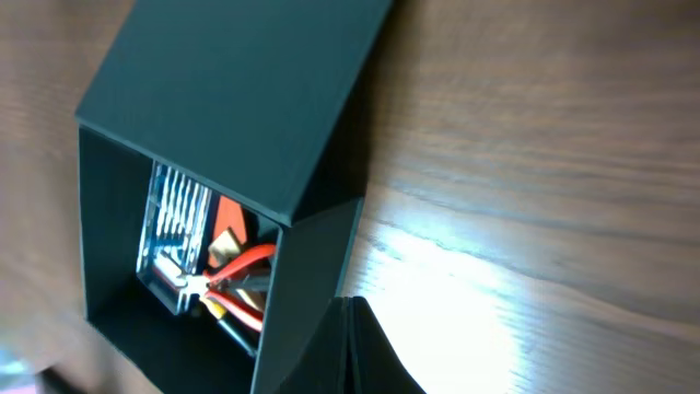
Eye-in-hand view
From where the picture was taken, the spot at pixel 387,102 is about 21.8 centimetres away.
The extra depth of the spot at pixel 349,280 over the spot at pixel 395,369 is 19.7 centimetres.
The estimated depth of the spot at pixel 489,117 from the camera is 19.1 centimetres.
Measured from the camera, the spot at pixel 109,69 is 24.8 centimetres away.
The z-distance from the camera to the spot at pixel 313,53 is 18.6 centimetres.
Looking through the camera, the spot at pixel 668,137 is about 15.6 centimetres away.
